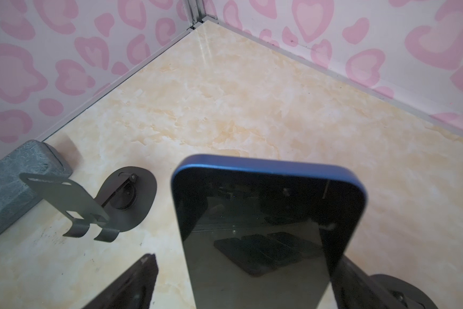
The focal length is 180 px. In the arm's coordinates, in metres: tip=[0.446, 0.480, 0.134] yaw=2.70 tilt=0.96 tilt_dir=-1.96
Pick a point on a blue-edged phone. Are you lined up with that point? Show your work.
Blue-edged phone: at (266, 216)
Spot straight below the gripper: (239, 263)
Offset right in the image ~ 0.013 m
Offset up in the image ~ 0.015 m
Image right, in the arm's axes = (cos(yaw), sin(yaw)) = (cos(2.70), sin(2.70)) = (-0.904, 0.427)
Image up, in the arm's axes = (-sin(yaw), cos(yaw)) = (-0.427, -0.904)
Move = offset right * image right + offset up * image up = 0.013 * (-0.904, 0.427) + 0.015 * (-0.427, -0.904) = (-0.018, -0.008) m
Target = tip + move = (0.446, 0.480) + (-0.018, -0.008) = (0.428, 0.472) m
Distance to move = sqrt((-0.018)**2 + (-0.008)**2) = 0.01970 m
Lined up (within 0.02 m)? 0.01970 < 0.02, so yes
